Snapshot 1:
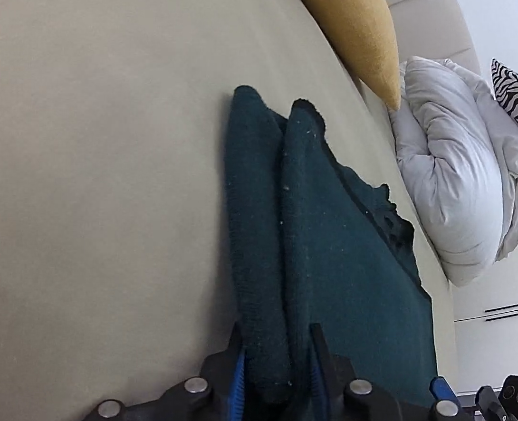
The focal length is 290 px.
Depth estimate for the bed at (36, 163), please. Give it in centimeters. 6.4
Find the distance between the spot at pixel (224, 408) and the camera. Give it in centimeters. 6.5
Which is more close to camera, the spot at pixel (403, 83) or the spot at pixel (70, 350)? spot at pixel (70, 350)
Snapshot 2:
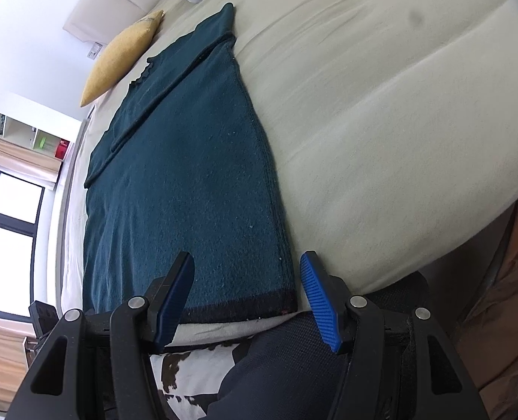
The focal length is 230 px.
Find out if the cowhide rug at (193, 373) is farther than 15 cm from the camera Yes
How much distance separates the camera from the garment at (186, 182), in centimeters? 24.7
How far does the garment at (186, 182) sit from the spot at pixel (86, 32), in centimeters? 242.6
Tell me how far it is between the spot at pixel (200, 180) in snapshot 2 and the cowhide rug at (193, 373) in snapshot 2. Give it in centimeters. 29.0
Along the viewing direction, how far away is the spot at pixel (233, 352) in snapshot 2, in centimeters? 25.8
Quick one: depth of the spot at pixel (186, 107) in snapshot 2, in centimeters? 29.4
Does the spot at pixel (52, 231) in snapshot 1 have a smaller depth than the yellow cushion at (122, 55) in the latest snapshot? Yes
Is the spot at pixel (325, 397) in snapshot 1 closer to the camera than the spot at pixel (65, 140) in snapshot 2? Yes
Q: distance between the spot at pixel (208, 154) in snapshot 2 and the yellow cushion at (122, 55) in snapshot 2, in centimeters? 81.5
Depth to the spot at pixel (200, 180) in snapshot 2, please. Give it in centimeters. 23.3
